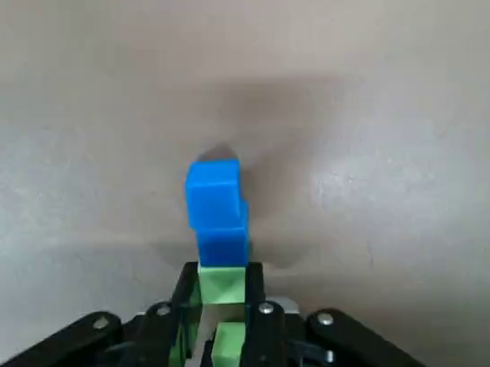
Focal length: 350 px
To point my fingers straight at the blue cube at (217, 206), up or down in my image?
Up.
fingertips to the green block at (222, 285) under 5 centimetres? Yes or no?
Yes.
